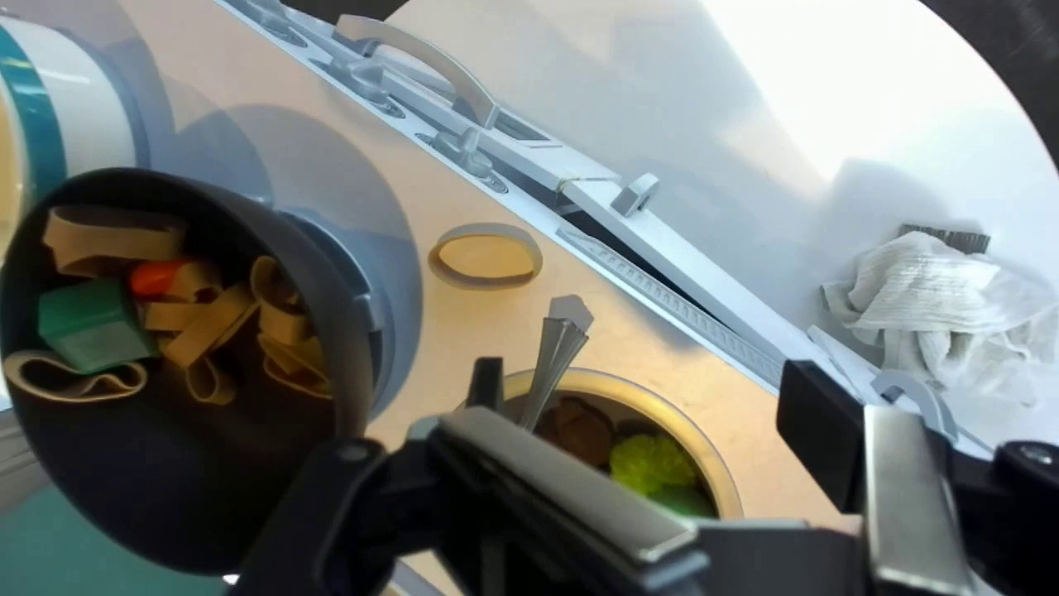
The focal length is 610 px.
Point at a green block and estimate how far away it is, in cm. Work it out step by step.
Location: (94, 324)
Opposite edges: (80, 284), (107, 370)
Size in the image = sqrt((107 - 80)**2 + (370 - 284)**2) = 90 px
Physical size ~ 4.1 cm
Depth = focal length * physical size / size in the image = 610 * 4.1 / 90 = 27.8 cm
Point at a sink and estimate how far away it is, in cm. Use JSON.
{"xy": [663, 413], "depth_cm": 28.0}
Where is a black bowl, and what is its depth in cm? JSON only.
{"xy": [191, 488], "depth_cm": 29.1}
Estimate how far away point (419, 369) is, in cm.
31.0
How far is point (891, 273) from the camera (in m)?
0.608
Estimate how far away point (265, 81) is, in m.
0.298
